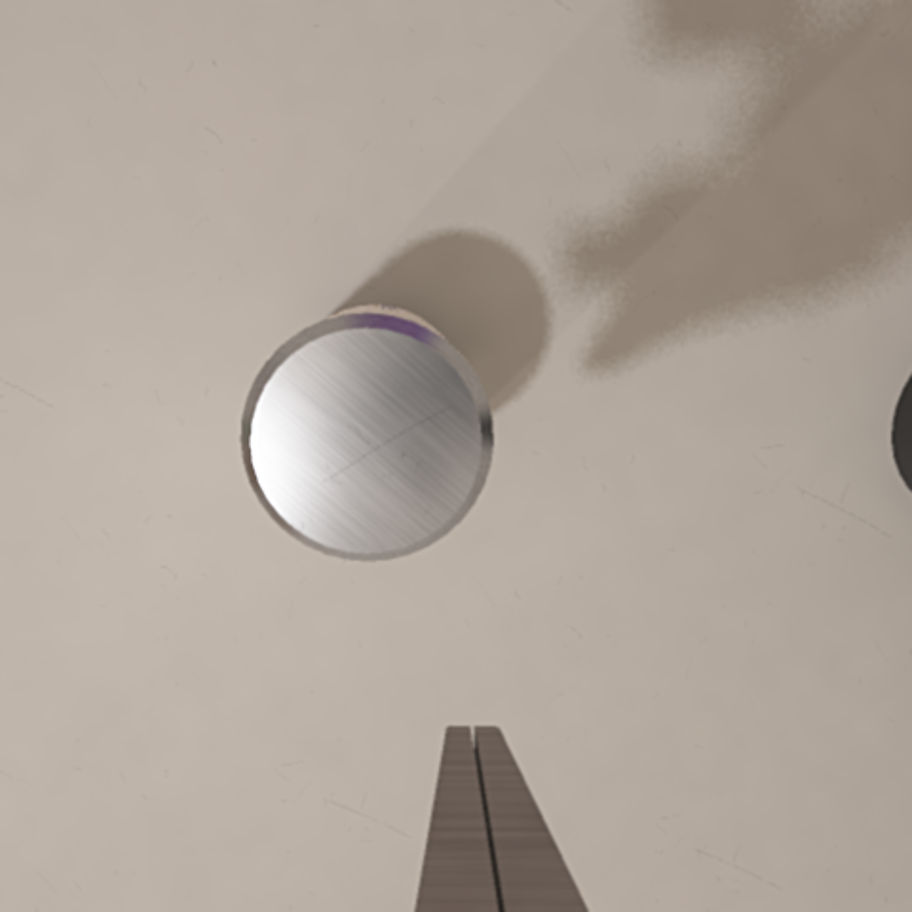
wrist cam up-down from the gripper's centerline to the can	Up: 44 millimeters.
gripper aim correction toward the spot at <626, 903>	Right: 97 millimeters; down: 213 millimeters.
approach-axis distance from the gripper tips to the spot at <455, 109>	191 millimeters.
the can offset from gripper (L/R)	Left: 24 millimeters.
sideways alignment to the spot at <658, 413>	Right: 94 millimeters.
